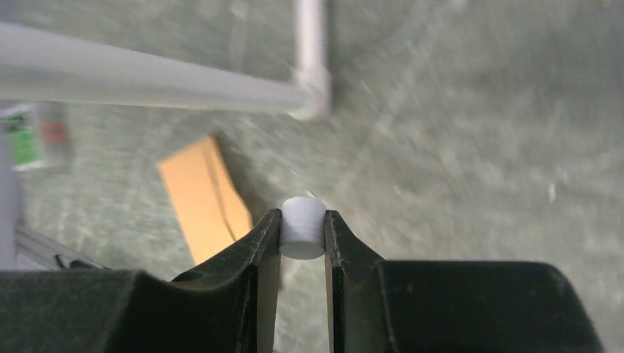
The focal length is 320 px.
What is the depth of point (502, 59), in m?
0.27
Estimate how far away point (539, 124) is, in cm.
26.4
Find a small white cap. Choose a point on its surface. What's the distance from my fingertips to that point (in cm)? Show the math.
Where the fingertips would meet: pixel (305, 215), depth ≈ 14.9 cm
Small white cap: pixel (302, 234), depth ≈ 12.7 cm
Ahead = object depth - fingertip depth = 12.7 - 14.9 = -2.2 cm
Right of the fingertips ≈ 0.0 cm
Down from the fingertips ≈ 0.5 cm
Total distance = √(ahead² + right² + down²) = √((-2.2)² + 0.0² + 0.5²) = 2.3 cm
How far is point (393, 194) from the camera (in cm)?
32.4
